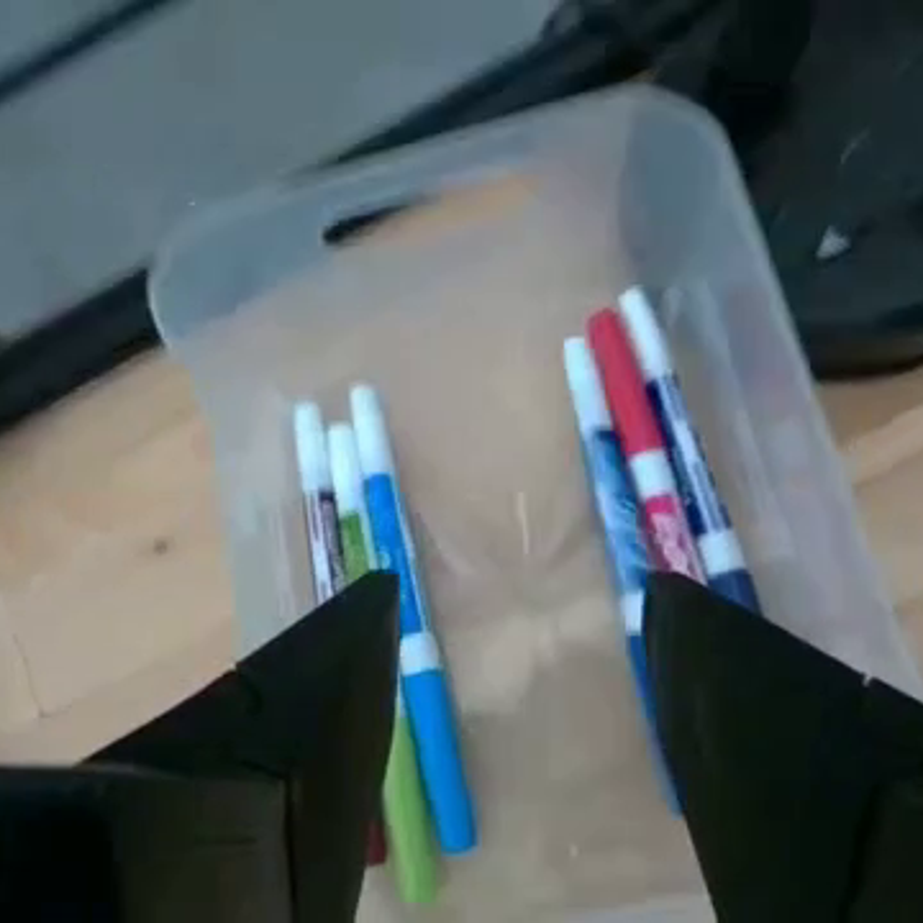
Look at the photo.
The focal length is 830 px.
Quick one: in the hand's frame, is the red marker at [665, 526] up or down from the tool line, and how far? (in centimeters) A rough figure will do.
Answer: down 3 centimeters
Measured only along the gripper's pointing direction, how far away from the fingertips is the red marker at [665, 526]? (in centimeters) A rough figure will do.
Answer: 10 centimeters
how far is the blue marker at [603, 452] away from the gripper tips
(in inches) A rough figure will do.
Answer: 5 inches
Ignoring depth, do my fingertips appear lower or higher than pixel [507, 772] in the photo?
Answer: higher
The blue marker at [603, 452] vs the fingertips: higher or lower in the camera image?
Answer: higher
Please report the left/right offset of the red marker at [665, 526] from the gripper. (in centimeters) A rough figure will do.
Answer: right 5 centimeters
